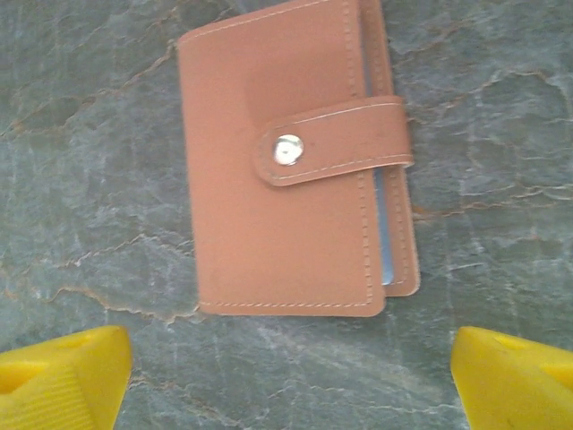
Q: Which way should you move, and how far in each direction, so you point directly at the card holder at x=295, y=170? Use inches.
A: It needs 0.1 inches right and 1.4 inches up.
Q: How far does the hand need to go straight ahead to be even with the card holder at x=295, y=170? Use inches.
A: About 1.3 inches along the axis.
